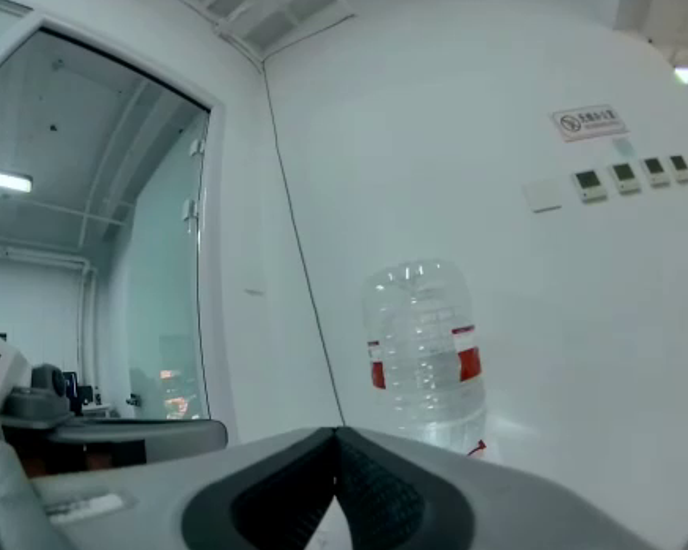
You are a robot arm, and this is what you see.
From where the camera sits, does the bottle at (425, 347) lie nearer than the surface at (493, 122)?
yep
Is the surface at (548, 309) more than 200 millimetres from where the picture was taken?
yep
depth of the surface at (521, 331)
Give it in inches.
approximately 21.3 inches
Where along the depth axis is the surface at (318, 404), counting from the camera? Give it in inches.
approximately 30.1 inches
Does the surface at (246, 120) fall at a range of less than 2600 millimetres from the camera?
yep
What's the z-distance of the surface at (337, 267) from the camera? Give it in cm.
approximately 83.3 centimetres
